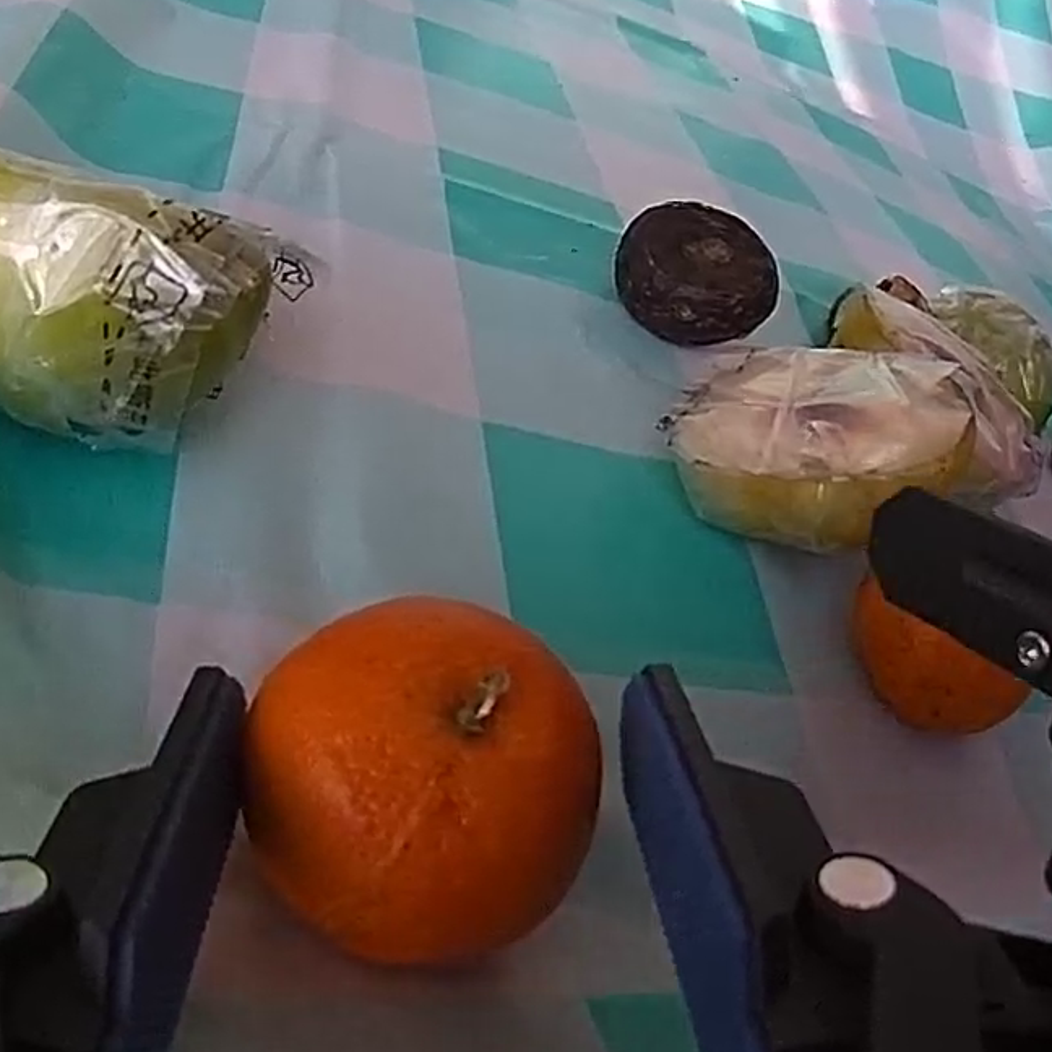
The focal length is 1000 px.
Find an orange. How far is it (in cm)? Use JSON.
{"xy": [421, 747], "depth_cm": 10.0}
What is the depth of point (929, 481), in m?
0.17
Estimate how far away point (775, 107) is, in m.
0.46
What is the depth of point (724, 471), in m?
0.18
